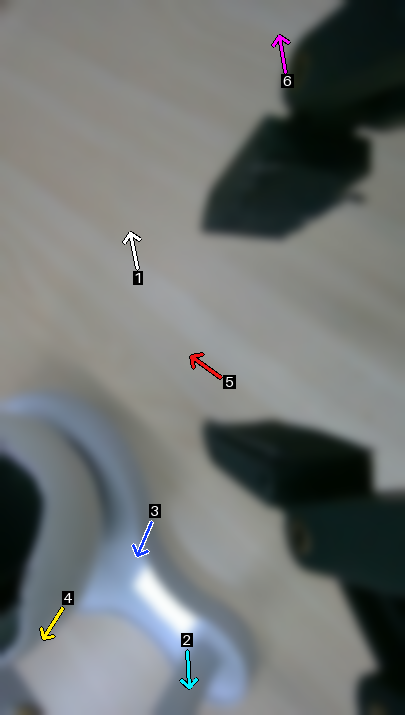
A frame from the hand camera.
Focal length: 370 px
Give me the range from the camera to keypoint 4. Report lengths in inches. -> 7
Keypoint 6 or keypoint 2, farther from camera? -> keypoint 2
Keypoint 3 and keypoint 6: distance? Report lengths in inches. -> 11
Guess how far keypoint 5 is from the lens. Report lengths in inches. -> 8
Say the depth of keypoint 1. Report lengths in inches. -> 8
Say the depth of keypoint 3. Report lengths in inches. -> 9
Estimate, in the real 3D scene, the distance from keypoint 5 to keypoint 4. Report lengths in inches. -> 6
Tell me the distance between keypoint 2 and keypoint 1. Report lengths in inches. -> 10
